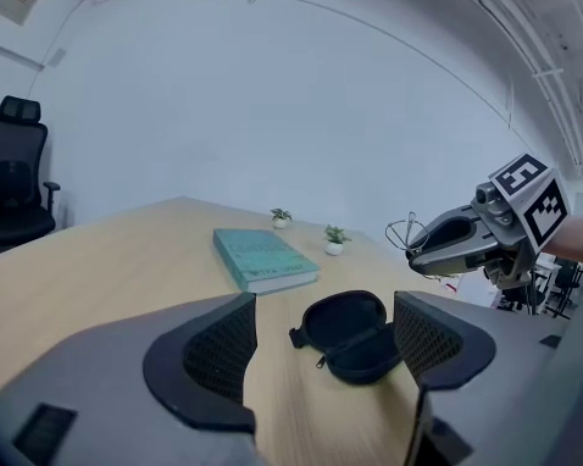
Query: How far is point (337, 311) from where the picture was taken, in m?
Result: I'd estimate 0.278 m.
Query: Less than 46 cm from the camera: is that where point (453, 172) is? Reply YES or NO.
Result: NO
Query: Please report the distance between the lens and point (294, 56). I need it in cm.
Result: Close to 75.3 cm.
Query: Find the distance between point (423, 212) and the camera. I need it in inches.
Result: Point (423, 212) sits about 42.9 in away.
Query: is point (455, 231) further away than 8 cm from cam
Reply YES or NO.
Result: YES
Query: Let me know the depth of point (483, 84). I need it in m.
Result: Somewhere near 0.771 m.
